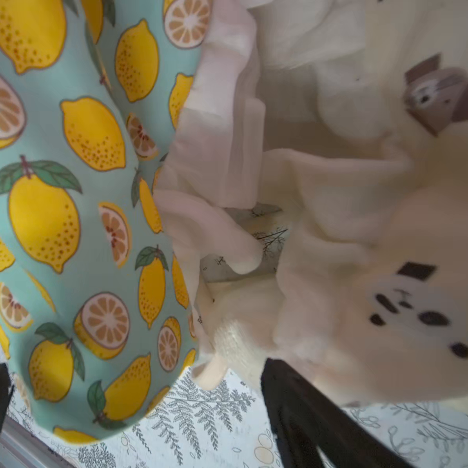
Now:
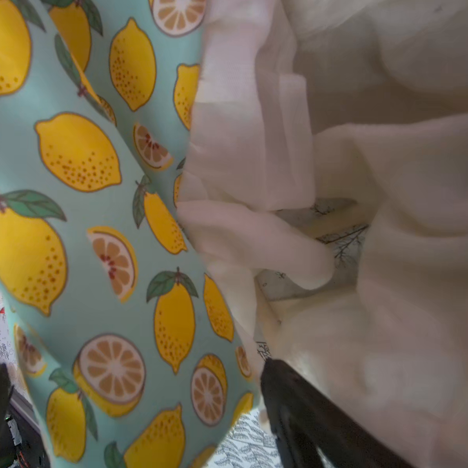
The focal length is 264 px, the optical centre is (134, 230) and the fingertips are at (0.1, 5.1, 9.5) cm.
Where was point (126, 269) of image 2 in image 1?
[123, 241]
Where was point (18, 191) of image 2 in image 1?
[45, 161]
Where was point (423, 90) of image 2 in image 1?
[339, 136]
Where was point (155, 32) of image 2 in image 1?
[163, 39]
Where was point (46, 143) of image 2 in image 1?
[69, 121]
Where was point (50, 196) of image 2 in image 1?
[71, 169]
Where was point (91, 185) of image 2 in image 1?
[102, 166]
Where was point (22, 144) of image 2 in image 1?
[49, 118]
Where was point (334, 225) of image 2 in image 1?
[264, 225]
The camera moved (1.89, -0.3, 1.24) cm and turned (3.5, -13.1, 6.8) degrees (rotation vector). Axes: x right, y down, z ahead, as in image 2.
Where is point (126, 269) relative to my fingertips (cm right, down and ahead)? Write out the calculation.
Match in image 1: (123, 241)
Lens distortion: small
With the camera's turn undone = (123, 241) rotated by (-3.5, 13.1, -6.8) degrees = (186, 255)
Shift in x = 186 - 126 = 60 px
Pixels from centre = 186 - 134 = 52 px
Depth = (focal length * move right - pixels from centre * move ahead) / shift = (264 * 1.89 - 52 * 1.24) / 60 = (498.96 - 64.48) / 60 = 434.48 / 60 = 7.2 cm
Right of the camera = (x - centre x) * depth / focal length = (126 - 134) * 7.2 / 264 = -0.2 cm
Down from the camera = (y - centre y) * depth / focal length = (269 - 230) * 7.2 / 264 = 1.1 cm
Offset = (right, down, depth) - fingertips = (-0.2, 1.1, 7.2) - (0.1, 5.1, 9.5) = (-0.3, -4.0, -2.3) cm
Between the fingers? no
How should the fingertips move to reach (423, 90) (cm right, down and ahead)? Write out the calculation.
Match in image 1: (339, 136)
Lens distortion: small, but non-square pixels can throw off triangulation
Depth by eye: about 10.5 cm
Right of the camera: about 11.6 cm
Down from the camera: about -5.2 cm
Offset = (right, down, depth) - fingertips = (11.6, -5.2, 10.5) - (0.1, 5.1, 9.5) = (11.5, -10.3, 1.0) cm
Between the fingers? no
